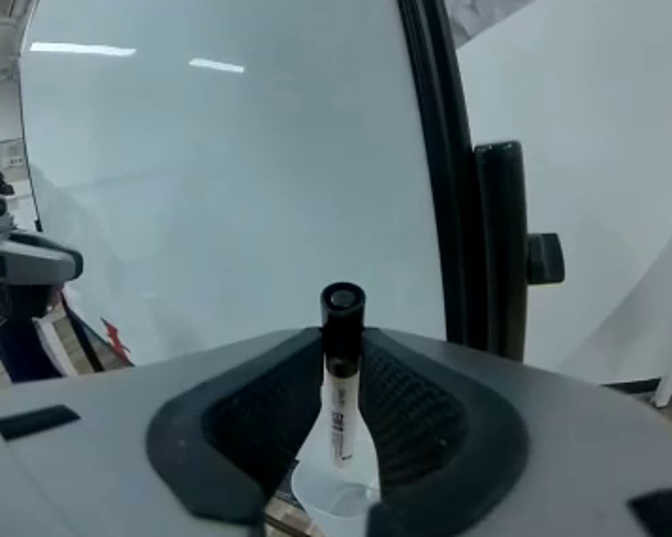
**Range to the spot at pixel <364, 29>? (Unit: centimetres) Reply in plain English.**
Seen from the camera, the spot at pixel <364, 29> lies at a depth of 10.8 centimetres.

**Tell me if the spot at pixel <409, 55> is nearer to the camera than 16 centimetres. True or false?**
True

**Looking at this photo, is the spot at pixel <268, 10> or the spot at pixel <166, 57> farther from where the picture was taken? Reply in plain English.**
Checking the spot at pixel <268, 10> against the spot at pixel <166, 57>, the farther from the camera turns out to be the spot at pixel <166, 57>.

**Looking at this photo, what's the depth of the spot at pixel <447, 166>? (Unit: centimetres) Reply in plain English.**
In this image, the depth of the spot at pixel <447, 166> is roughly 11.8 centimetres.

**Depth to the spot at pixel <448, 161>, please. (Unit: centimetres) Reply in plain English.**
Seen from the camera, the spot at pixel <448, 161> lies at a depth of 11.7 centimetres.

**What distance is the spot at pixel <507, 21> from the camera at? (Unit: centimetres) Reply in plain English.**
Measured from the camera, the spot at pixel <507, 21> is 10.3 centimetres away.

